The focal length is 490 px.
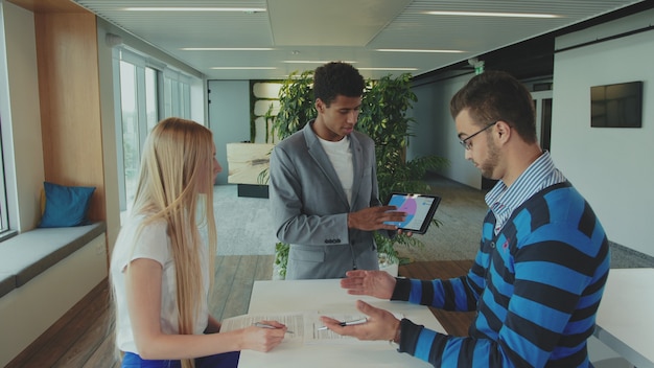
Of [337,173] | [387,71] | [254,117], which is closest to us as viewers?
[337,173]

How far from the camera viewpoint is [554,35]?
7148mm

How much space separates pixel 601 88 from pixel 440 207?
3628 mm

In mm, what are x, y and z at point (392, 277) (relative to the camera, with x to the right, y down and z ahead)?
(222, 318, 1670)

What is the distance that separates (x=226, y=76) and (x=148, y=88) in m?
3.46

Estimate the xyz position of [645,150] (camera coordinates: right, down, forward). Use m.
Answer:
(3.63, -0.39, 5.61)

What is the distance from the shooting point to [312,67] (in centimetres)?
994

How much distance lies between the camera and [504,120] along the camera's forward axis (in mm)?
1198

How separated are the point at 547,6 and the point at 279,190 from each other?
368 cm

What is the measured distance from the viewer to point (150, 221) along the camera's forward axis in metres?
1.42

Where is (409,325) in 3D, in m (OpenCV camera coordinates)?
(0.21, 0.36, 1.24)

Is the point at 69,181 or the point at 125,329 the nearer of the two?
the point at 125,329

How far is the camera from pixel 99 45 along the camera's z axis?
4.96m

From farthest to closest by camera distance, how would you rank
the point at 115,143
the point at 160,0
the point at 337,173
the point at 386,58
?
the point at 386,58 → the point at 115,143 → the point at 160,0 → the point at 337,173

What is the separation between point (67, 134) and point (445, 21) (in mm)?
4032

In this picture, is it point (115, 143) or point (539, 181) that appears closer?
point (539, 181)

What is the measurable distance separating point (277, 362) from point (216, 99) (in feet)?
38.6

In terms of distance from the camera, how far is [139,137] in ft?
24.8

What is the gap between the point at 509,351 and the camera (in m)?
1.07

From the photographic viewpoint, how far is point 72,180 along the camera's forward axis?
477cm

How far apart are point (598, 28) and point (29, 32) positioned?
6474 millimetres

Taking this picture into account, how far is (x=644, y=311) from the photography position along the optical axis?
1678mm

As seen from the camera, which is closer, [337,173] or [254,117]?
[337,173]
